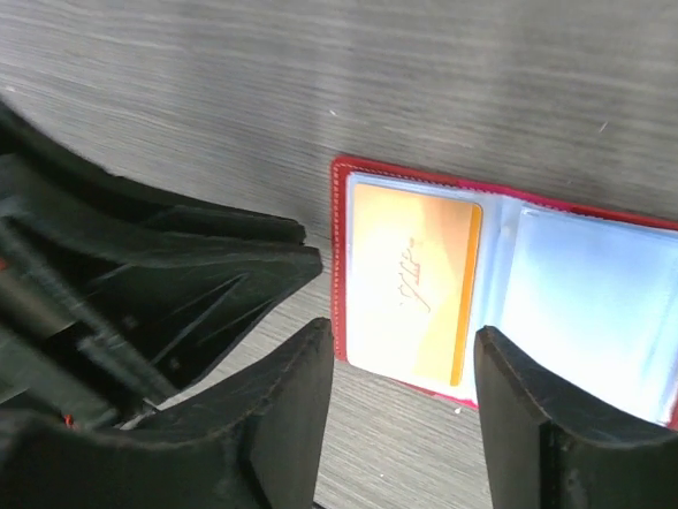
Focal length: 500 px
Operator: Would a 10 millimeters advance of the TCP along its approach vector fall short of the card holder seen at (608, 287)? (Y/N)
Robot: Y
Operator: how much left or right till im lined up with the gold credit card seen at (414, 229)
[mm]
Robot: Right 4 millimeters
Operator: The gold credit card: still ahead of the fingertips after they advance 30 millimeters in the direction they face? (Y/N)
Robot: Y
Operator: Is the card holder seen at (608, 287) right of the gripper or left of it?
Robot: Right
